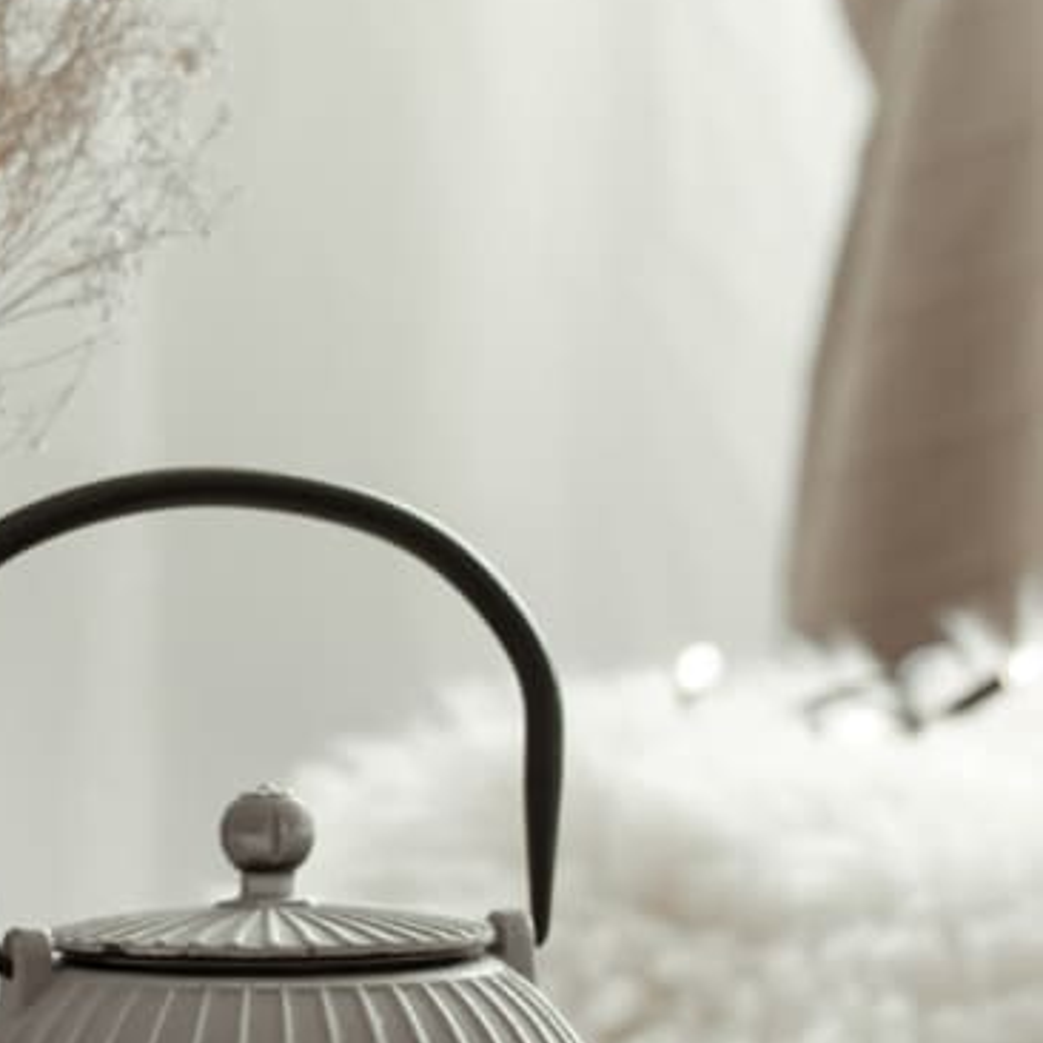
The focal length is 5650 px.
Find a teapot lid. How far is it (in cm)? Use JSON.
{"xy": [269, 916], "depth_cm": 128.9}
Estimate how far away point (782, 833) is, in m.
1.643
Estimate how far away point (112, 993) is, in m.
1.278
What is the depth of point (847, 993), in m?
1.583
